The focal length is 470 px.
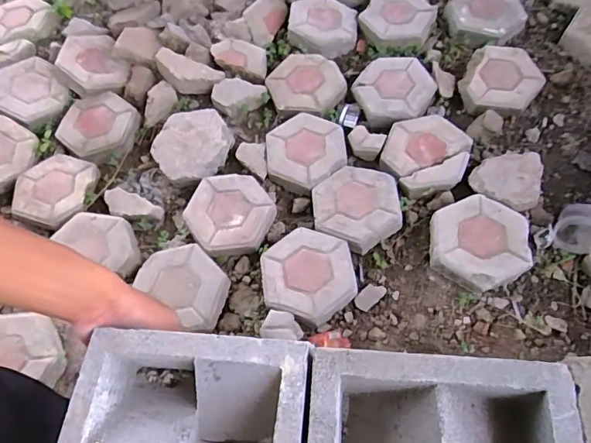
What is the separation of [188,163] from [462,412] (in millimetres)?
970

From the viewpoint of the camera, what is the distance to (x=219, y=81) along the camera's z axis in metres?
1.296

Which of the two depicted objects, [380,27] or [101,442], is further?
[380,27]

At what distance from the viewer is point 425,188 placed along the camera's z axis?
111.2 centimetres

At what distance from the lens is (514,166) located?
1.104 metres

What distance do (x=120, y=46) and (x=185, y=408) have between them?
3.985 feet

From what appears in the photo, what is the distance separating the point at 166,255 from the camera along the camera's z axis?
1.055 meters

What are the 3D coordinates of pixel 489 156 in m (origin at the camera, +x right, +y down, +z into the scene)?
(0.491, -0.164, 1.188)

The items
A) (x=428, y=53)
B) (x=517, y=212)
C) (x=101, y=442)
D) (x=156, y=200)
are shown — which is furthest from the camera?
(x=428, y=53)

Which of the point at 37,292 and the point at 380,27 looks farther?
the point at 380,27

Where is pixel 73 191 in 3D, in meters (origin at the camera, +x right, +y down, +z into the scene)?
(-0.559, -0.075, 1.178)

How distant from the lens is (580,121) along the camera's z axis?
1.198 metres

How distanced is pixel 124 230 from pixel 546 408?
0.996m

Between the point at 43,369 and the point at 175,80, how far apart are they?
31.37 inches

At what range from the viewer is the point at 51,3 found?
147.0cm

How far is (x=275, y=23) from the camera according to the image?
145.3 centimetres

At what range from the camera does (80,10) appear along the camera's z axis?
1.466 metres

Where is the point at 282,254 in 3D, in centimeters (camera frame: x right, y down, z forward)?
(-2.9, 7.4, 105.3)

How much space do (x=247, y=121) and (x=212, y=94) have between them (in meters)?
0.119

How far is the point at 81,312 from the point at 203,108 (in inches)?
37.32

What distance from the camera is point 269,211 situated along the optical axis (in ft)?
3.719

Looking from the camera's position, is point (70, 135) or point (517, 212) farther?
point (70, 135)

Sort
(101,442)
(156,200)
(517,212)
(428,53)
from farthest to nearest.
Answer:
(428,53) > (156,200) > (517,212) > (101,442)
